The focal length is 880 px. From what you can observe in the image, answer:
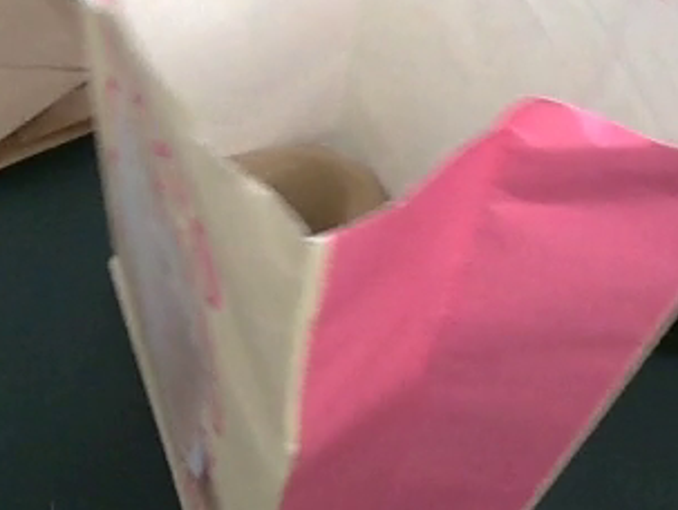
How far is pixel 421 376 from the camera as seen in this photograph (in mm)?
225

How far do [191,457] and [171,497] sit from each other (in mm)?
85

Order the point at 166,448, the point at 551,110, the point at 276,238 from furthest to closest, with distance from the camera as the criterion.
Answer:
the point at 166,448 > the point at 551,110 > the point at 276,238

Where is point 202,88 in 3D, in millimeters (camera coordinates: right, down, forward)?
(-54, -67, 368)

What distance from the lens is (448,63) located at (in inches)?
12.27

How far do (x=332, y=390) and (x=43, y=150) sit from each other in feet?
1.157

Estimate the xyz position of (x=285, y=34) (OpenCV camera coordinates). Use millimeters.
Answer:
(-21, -89, 364)

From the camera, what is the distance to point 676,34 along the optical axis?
198mm

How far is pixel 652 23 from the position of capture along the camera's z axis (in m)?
0.207

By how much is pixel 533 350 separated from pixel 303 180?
203 mm

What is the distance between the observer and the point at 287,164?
0.405 meters

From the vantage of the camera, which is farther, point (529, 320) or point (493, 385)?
point (493, 385)

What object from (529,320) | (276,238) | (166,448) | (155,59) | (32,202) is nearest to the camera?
(276,238)

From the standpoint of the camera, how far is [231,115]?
15.24 inches

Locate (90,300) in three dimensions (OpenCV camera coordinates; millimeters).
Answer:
(-117, 22, 440)

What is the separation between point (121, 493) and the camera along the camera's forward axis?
386 mm

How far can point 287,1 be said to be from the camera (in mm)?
352

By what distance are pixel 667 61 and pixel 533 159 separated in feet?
0.196

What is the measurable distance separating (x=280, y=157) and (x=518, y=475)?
19.0cm

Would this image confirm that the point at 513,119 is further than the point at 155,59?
No

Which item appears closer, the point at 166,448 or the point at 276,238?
the point at 276,238

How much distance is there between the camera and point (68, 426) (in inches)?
15.85

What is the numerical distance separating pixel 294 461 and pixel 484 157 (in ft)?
0.262
